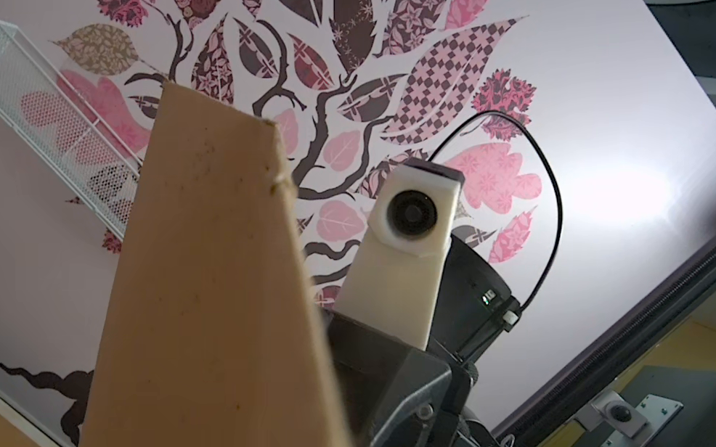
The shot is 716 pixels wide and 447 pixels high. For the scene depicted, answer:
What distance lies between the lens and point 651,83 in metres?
0.752

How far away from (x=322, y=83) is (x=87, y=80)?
30.1 cm

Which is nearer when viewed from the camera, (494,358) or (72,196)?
(72,196)

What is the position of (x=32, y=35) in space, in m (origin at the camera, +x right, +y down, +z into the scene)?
(-0.403, -0.221, 0.564)

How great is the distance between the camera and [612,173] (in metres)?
0.762

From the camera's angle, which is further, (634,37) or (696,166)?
(696,166)

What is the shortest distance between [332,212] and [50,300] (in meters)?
0.413

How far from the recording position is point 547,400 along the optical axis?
30.71 inches

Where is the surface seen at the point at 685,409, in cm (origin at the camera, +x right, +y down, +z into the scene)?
(41.7, 23.6, 72.0)

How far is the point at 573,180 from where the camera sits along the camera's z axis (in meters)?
0.752

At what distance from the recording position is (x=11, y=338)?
0.597 metres

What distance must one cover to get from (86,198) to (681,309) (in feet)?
2.734

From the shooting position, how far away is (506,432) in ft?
2.547

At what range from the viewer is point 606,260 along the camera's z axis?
78.2 cm

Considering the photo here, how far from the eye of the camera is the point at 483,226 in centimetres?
73.6

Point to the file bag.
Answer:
[215,437]

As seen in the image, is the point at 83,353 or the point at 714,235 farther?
the point at 714,235

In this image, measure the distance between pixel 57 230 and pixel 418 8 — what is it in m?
0.539
